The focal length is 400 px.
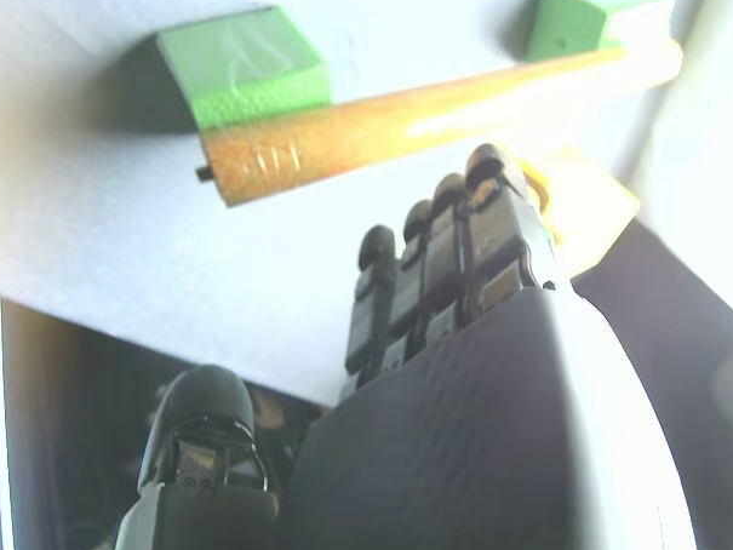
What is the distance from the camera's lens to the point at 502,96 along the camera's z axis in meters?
0.20

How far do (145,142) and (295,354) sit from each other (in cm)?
29.4

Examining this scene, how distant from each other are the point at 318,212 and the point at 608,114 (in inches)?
12.88

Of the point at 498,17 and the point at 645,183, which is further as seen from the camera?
the point at 645,183

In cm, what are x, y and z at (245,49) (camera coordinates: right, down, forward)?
(-5.1, -9.5, 17.6)

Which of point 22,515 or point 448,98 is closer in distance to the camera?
point 448,98

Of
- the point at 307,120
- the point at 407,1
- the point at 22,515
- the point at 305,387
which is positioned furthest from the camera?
the point at 305,387

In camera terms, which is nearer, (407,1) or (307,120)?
(307,120)

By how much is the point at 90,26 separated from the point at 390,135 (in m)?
0.14

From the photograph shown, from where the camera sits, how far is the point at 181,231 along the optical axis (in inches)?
11.06

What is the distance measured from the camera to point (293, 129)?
16.2 cm

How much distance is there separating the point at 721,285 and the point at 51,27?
643 mm

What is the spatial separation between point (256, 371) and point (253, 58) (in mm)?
359

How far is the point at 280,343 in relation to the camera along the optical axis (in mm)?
440

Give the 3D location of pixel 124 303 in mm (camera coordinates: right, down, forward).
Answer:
(-176, 21, 303)

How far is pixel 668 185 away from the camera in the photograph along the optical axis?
473 mm

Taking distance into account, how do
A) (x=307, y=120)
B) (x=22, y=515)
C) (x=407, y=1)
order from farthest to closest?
(x=22, y=515)
(x=407, y=1)
(x=307, y=120)

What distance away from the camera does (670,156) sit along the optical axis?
0.46 m

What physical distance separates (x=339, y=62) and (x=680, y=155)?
1.419ft

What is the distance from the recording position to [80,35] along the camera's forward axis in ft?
0.61

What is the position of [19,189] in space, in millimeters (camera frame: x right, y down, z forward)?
(-180, -44, 219)

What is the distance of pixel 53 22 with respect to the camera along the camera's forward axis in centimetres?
18.0

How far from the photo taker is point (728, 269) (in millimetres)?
441
